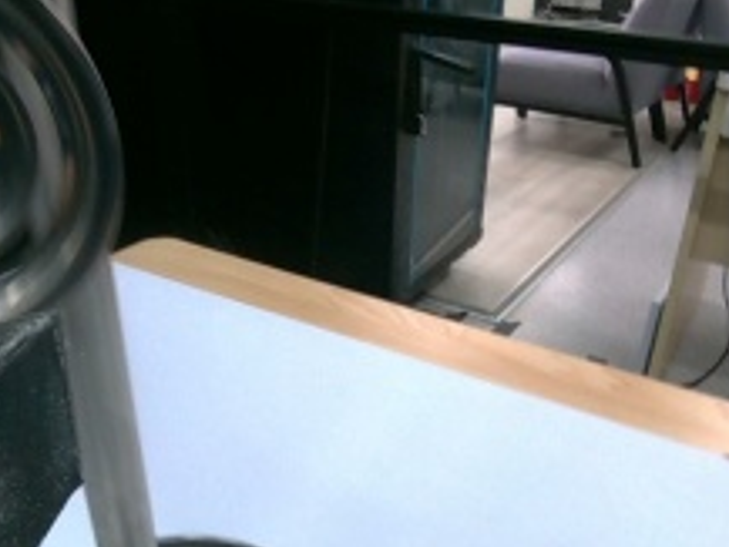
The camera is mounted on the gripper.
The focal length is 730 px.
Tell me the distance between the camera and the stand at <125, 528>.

24.4 cm

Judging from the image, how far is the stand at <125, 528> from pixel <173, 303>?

32.5 cm

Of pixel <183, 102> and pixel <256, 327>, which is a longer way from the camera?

pixel <183, 102>

